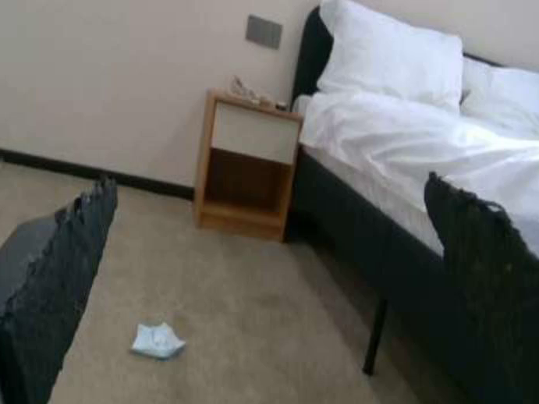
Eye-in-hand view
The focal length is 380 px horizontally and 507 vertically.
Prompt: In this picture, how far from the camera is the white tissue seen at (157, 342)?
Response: Around 93.7 centimetres.

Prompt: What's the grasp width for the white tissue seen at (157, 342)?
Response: My estimate is 11.7 centimetres.

